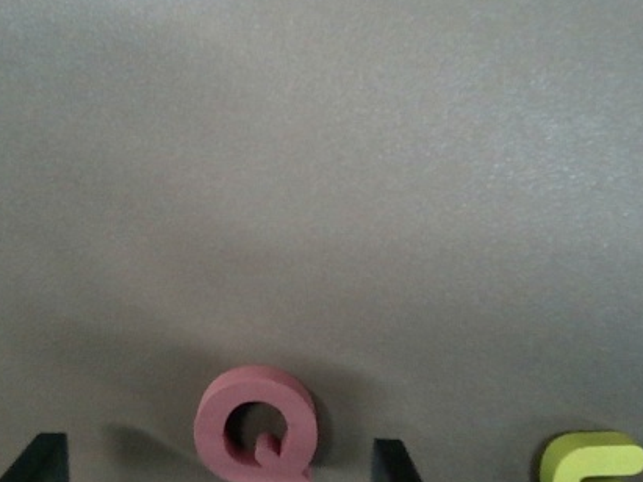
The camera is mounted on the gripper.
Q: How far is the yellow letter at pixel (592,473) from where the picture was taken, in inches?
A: Estimated at 6 inches.
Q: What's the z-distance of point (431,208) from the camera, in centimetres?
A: Its depth is about 15 centimetres.
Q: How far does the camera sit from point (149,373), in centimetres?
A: I'd estimate 16 centimetres.
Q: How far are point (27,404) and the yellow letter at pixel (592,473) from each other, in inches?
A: It's about 6 inches.
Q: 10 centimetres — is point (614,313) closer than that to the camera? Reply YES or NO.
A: NO
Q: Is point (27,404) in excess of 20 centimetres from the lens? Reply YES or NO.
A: NO
